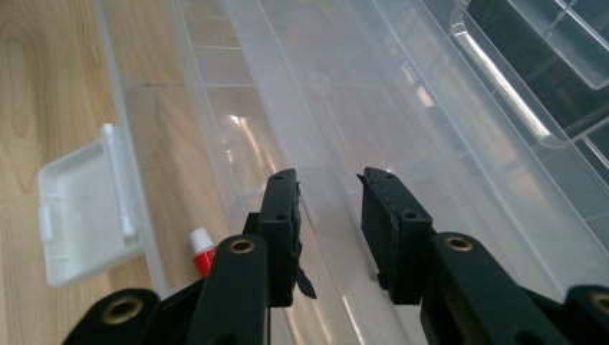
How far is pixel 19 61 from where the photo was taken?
0.857 ft

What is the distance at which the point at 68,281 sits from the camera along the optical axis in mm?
148

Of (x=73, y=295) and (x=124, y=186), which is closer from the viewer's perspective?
(x=124, y=186)

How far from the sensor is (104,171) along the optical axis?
17.6cm

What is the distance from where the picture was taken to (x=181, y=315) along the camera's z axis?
63 mm

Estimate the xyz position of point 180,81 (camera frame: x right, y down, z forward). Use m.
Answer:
(-0.126, -0.093, 0.317)

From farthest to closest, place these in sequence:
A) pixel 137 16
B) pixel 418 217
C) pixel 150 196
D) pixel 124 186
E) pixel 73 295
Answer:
pixel 137 16, pixel 150 196, pixel 73 295, pixel 124 186, pixel 418 217

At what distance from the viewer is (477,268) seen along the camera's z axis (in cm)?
6.3

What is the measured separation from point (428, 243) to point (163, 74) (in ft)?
1.038

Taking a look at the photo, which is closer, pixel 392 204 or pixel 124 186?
pixel 392 204

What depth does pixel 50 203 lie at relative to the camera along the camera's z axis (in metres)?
0.165

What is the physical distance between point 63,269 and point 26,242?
0.255 feet

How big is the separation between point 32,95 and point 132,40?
4.36 inches

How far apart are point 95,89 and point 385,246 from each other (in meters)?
0.297

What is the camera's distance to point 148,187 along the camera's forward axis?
0.249 meters

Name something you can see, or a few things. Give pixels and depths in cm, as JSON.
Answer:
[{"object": "white cap", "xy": [198, 239], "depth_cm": 23.2}]

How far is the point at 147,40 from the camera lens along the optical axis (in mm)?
328

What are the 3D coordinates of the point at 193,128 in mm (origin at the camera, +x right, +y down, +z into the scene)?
(-104, -41, 294)
